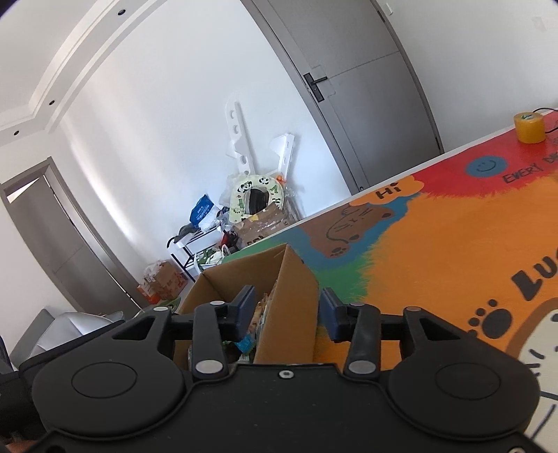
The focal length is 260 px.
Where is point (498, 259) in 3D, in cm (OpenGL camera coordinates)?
(24.2, -3.3, -22.5)

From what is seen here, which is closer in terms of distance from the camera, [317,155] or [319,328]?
[319,328]

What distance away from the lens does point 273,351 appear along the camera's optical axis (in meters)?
0.20

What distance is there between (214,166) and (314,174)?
759mm

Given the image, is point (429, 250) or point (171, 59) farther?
point (171, 59)

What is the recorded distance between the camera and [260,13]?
132.0cm

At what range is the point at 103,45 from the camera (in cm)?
131.1

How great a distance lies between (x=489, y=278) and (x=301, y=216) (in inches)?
71.89

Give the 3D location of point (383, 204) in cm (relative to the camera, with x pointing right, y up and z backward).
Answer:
(17.9, 4.8, -45.9)

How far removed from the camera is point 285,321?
0.23m

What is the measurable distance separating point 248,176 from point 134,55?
4.721 ft

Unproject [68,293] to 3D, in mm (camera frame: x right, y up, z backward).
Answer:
(-1877, -542, -1610)

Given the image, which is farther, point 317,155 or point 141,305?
point 141,305

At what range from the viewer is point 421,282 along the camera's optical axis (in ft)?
0.90

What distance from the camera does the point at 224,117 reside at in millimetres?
1712

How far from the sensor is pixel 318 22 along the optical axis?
1.34 metres

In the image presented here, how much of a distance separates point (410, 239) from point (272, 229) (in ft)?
4.70

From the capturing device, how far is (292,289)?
26.6 cm

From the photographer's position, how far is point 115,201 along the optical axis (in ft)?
6.92

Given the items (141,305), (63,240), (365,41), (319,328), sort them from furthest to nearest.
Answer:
(141,305)
(63,240)
(365,41)
(319,328)

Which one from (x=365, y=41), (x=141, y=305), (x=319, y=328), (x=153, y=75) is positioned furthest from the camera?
(x=141, y=305)

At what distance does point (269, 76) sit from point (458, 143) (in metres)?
1.34

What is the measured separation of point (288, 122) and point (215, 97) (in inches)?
22.03
